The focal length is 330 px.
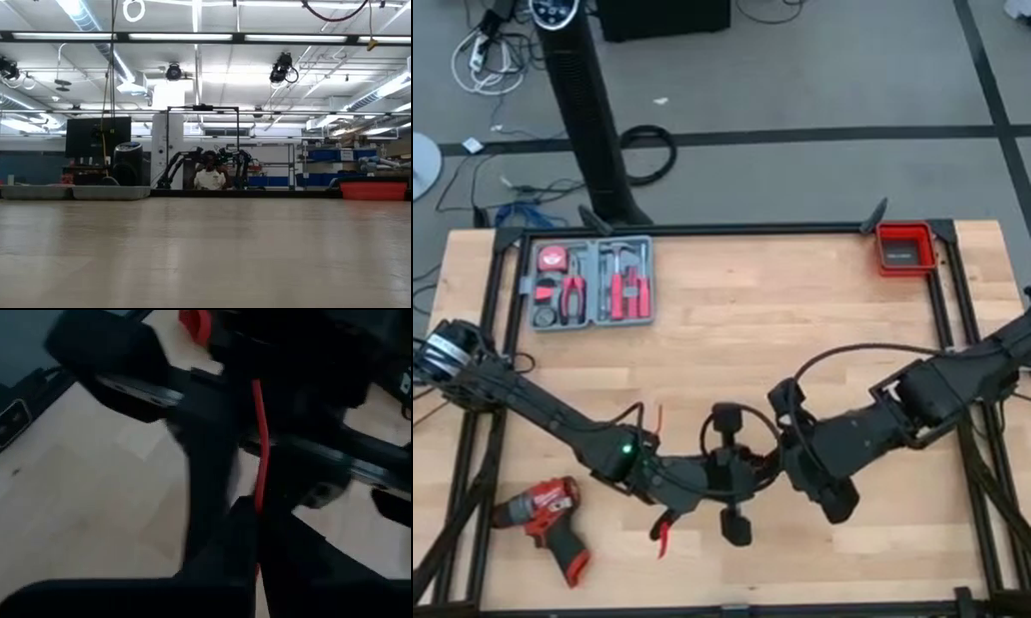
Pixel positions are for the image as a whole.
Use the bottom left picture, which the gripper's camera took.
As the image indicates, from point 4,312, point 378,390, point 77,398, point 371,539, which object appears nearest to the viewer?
point 77,398

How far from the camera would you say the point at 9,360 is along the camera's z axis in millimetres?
1173

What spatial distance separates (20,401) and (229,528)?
0.990ft

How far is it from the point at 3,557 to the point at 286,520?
0.31m

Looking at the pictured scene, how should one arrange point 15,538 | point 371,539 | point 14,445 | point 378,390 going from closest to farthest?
1. point 15,538
2. point 14,445
3. point 371,539
4. point 378,390

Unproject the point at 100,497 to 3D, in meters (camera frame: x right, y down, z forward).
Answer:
(-0.110, 0.035, 0.350)

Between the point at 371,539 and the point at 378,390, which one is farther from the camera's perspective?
the point at 378,390

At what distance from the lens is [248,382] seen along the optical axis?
120mm

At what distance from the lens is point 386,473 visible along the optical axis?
0.383 ft

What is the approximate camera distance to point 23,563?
309mm

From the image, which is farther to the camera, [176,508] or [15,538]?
[176,508]

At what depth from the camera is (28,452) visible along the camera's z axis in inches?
13.55

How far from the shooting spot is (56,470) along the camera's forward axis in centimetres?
34.6

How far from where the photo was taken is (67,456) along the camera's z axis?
1.163 feet

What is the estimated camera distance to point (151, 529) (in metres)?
0.35

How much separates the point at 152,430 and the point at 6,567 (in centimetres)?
19.8

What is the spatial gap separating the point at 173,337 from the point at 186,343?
0.064 feet

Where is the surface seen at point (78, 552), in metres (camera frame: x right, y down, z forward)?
(-0.123, 0.086, 0.325)

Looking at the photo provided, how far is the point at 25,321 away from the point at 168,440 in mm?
1174

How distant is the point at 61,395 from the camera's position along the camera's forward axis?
37.6 cm

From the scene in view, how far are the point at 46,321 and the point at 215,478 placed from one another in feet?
4.66

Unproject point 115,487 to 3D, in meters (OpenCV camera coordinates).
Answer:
(-0.096, 0.025, 0.358)

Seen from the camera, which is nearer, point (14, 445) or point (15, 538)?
point (15, 538)
